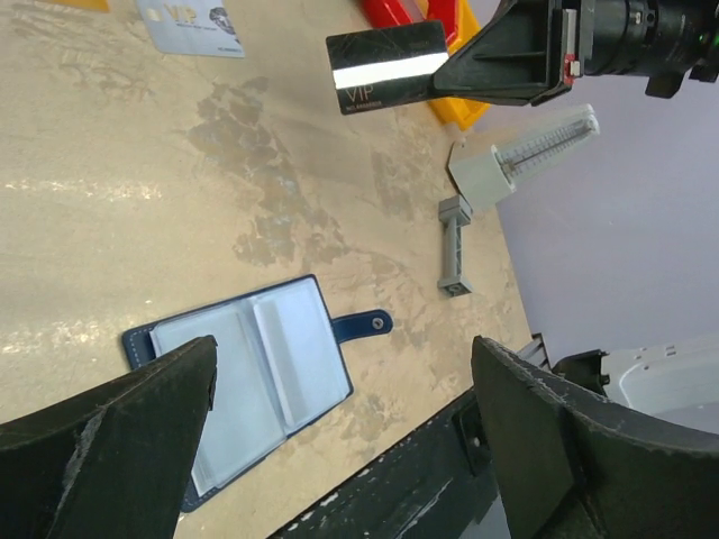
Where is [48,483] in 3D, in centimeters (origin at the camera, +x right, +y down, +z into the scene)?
(-5.0, 3.3, 6.8)

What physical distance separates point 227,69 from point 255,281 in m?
0.172

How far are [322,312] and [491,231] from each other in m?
0.489

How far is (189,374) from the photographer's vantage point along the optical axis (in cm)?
12.3

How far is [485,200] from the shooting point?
2.192 ft

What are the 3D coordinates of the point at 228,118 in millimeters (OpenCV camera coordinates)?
(-105, -117, 331)

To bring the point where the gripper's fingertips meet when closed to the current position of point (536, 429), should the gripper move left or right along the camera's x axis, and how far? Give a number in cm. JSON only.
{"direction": "right", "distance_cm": 4.4}

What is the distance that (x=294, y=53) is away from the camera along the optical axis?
0.420 m

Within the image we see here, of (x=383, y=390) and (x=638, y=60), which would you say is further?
(x=383, y=390)

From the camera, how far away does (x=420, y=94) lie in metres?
0.308

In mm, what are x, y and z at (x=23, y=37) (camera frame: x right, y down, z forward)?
(-181, -124, 228)

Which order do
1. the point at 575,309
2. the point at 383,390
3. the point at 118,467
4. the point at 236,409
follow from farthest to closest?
the point at 575,309 > the point at 383,390 > the point at 236,409 > the point at 118,467

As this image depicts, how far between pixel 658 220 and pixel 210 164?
673 mm

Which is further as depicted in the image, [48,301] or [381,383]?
[381,383]

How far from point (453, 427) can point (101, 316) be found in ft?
1.217

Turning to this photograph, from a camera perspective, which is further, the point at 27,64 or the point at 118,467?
the point at 27,64

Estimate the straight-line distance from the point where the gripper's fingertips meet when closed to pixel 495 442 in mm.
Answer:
57

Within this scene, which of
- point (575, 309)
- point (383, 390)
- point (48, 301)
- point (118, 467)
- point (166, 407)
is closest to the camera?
point (118, 467)

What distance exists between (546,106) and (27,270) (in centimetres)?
77.2

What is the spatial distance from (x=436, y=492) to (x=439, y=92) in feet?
1.158

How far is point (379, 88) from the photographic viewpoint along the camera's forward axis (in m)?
0.303

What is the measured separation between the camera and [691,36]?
0.310m

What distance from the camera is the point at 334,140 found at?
43.6 centimetres

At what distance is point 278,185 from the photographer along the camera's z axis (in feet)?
1.168

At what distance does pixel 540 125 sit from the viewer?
2.000 feet

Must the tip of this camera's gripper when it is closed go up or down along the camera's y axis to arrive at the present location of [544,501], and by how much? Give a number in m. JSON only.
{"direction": "down", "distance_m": 0.023}

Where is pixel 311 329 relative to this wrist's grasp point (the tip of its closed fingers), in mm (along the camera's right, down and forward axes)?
(-33, 18, 179)
